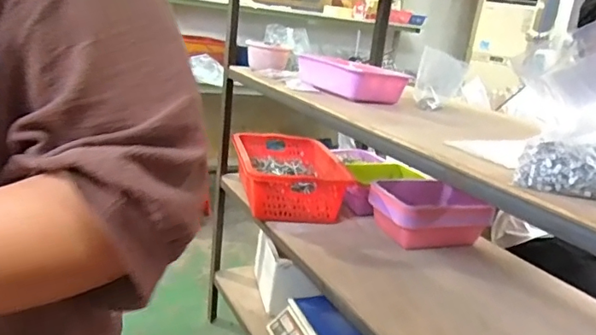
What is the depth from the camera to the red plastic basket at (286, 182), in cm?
154.8
